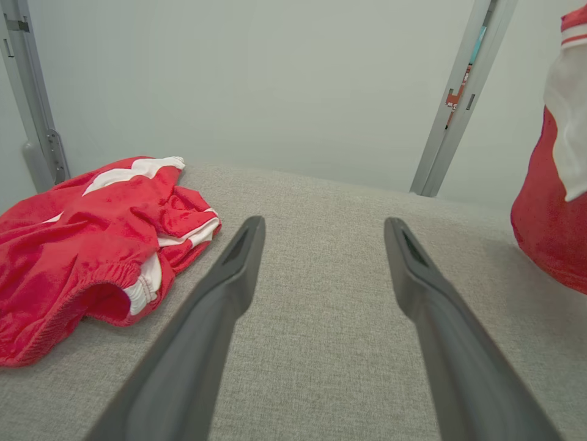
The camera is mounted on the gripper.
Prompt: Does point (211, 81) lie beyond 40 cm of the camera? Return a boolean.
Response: True

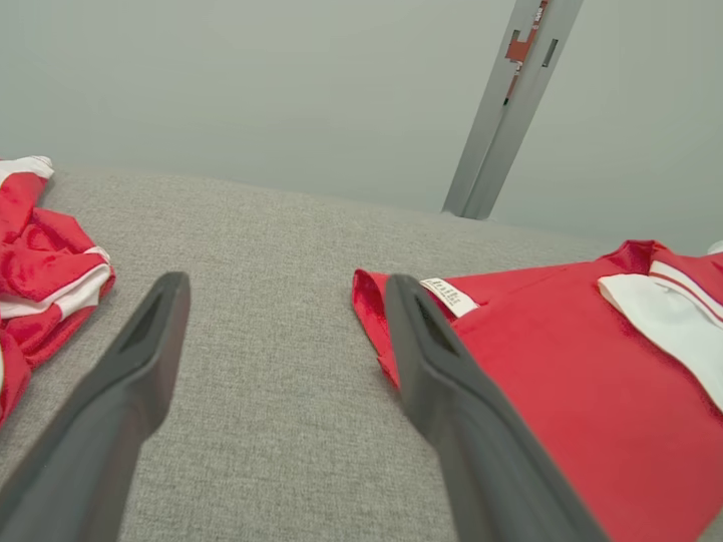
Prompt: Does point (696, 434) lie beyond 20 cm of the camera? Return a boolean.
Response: True

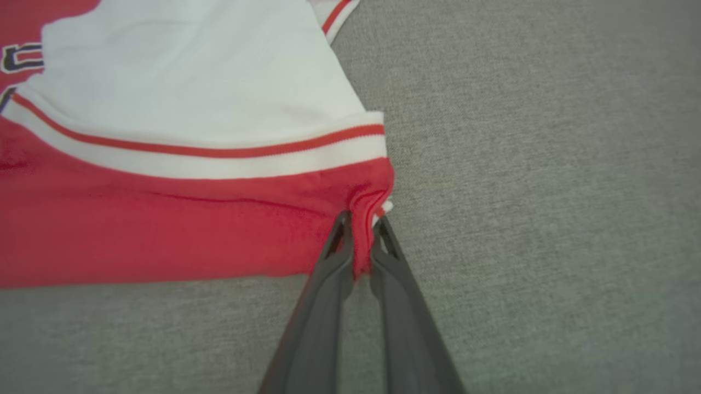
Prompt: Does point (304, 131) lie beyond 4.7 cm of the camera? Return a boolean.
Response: True

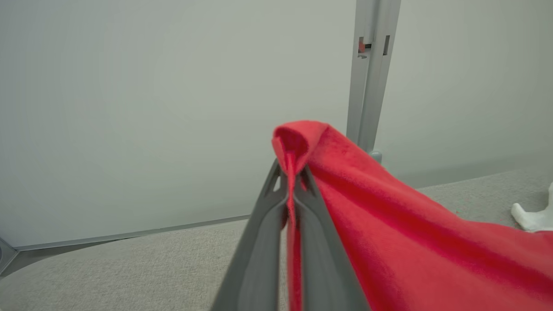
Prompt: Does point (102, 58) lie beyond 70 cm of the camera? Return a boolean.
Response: False

